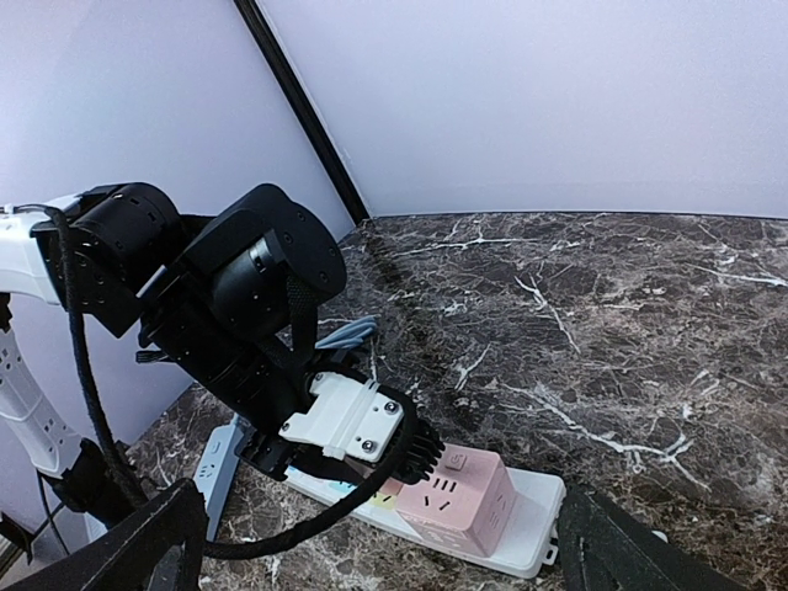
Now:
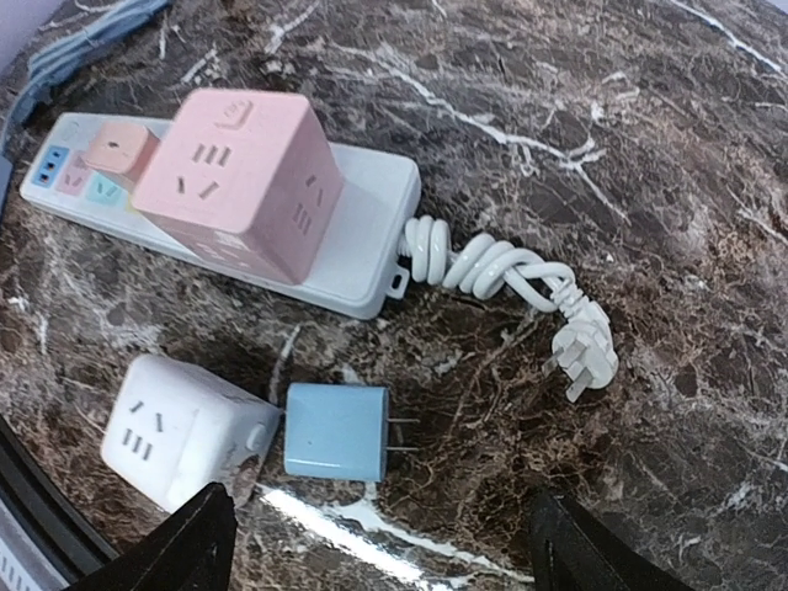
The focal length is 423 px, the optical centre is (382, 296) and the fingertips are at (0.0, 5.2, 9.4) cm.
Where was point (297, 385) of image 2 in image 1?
out of view
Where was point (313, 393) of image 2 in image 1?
out of view
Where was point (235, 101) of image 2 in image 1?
[457, 454]
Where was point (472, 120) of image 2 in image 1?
[600, 438]
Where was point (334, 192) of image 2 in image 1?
[511, 501]
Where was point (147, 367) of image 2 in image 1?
out of view
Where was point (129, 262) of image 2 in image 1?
[358, 533]
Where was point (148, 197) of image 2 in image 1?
[405, 505]
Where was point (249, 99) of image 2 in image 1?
[465, 452]
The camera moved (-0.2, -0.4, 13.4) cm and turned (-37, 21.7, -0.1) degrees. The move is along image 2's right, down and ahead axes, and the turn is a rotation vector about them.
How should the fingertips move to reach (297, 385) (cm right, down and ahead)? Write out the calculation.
Same point in image 1: out of view, so can't triangulate
Estimated depth ≈ 17.9 cm
Right of the camera ≈ -3.7 cm
Down from the camera ≈ 3.9 cm
Offset = (right, down, depth) - fingertips = (-3.7, 3.9, 17.9) - (0.0, 5.2, 9.4) = (-3.7, -1.3, 8.5) cm
Between the fingers? no
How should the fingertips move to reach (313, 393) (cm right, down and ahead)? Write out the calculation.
Same point in image 1: out of view, so can't triangulate
Estimated depth ≈ 17.5 cm
Right of the camera ≈ -3.0 cm
Down from the camera ≈ 4.1 cm
Offset = (right, down, depth) - fingertips = (-3.0, 4.1, 17.5) - (0.0, 5.2, 9.4) = (-3.0, -1.1, 8.1) cm
Between the fingers? no
